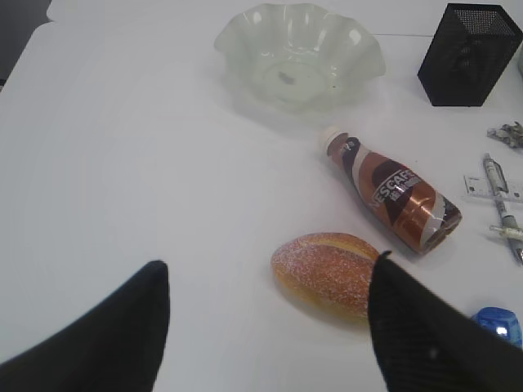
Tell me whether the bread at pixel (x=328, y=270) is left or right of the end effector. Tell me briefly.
Right, no doubt.
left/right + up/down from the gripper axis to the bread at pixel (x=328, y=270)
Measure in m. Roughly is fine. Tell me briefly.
Move 0.05 m to the right and 0.11 m down.
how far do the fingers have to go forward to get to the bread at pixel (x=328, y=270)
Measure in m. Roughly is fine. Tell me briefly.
0.17 m from the fingertips.
